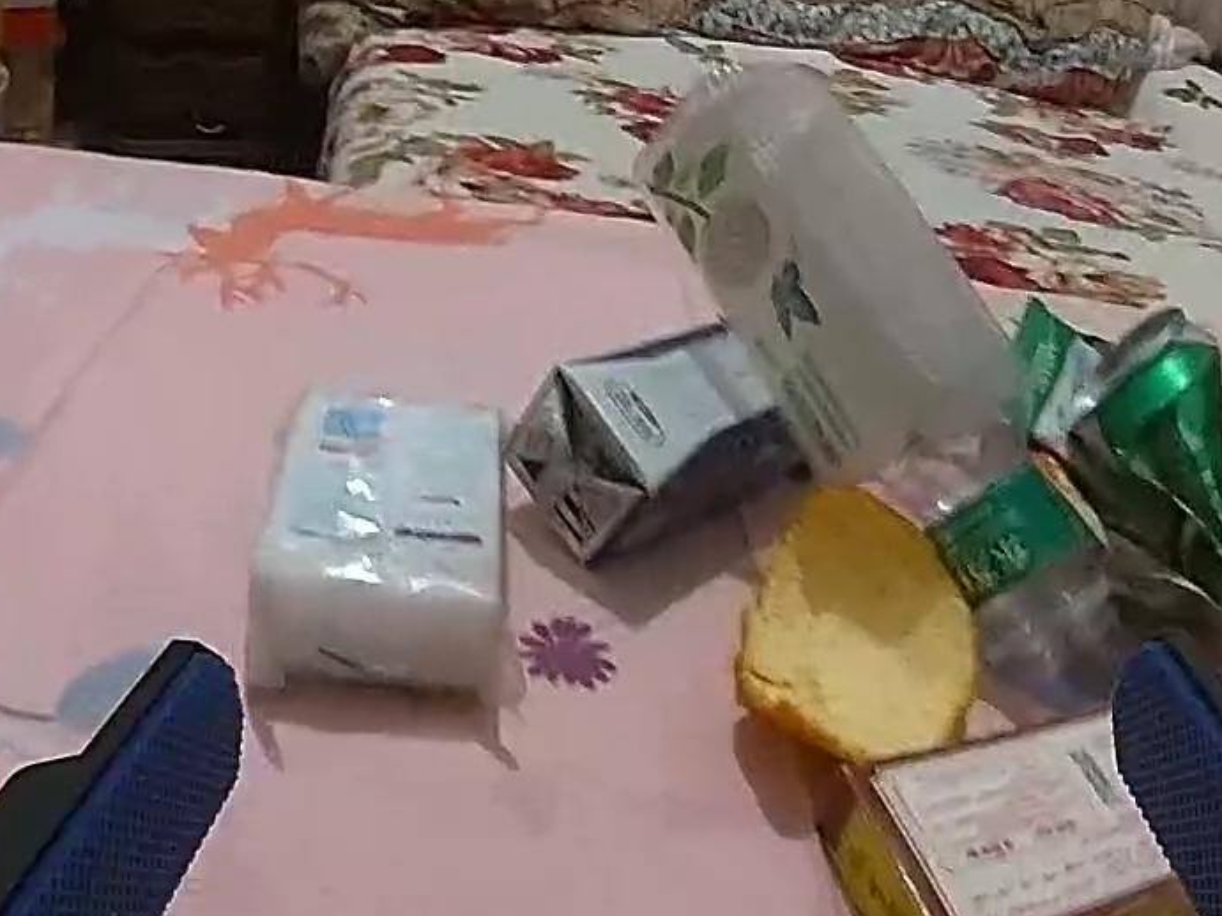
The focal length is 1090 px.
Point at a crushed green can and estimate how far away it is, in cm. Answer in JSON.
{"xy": [1201, 487], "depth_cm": 29.9}
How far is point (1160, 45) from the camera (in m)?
1.680
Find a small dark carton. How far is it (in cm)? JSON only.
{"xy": [649, 441], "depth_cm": 30.2}
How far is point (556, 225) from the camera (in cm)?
59.9
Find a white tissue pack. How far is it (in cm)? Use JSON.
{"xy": [377, 540], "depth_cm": 25.6}
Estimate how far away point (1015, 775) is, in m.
0.230
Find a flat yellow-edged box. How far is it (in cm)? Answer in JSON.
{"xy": [1005, 860], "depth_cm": 20.8}
